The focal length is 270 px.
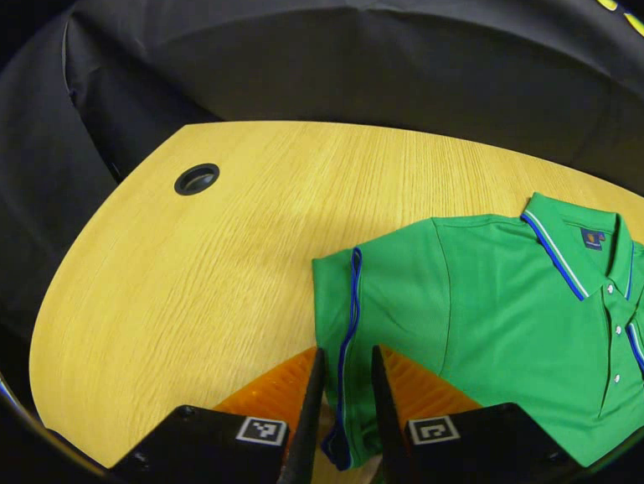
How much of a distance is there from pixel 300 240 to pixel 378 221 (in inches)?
2.55

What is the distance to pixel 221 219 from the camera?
8.84 inches

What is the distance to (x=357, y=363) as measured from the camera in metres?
0.14

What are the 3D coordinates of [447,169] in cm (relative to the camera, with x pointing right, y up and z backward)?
(13.1, 8.8, -25.2)

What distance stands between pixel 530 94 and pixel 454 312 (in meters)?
0.29

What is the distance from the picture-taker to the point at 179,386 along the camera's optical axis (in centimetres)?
13.0

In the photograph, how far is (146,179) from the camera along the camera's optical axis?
11.09 inches

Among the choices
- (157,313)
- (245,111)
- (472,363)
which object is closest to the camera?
(472,363)

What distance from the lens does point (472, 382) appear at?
0.401 feet

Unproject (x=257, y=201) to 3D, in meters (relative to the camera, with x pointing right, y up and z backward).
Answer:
(-0.059, 0.041, -0.235)

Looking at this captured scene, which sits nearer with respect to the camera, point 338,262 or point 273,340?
point 273,340

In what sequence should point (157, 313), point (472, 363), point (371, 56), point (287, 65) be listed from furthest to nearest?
point (287, 65)
point (371, 56)
point (157, 313)
point (472, 363)

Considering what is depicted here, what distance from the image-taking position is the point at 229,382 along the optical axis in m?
0.13

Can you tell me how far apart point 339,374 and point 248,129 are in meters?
0.34

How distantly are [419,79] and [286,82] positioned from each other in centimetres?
16.1

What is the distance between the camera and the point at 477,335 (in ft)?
0.47

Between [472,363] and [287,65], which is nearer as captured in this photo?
[472,363]

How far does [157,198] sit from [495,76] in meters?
0.40

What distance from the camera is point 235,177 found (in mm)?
262

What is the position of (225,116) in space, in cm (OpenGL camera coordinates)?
(-15.0, 21.2, -34.5)

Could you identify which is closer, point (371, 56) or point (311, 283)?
point (311, 283)

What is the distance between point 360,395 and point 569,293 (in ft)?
0.61

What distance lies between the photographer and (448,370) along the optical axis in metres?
0.13
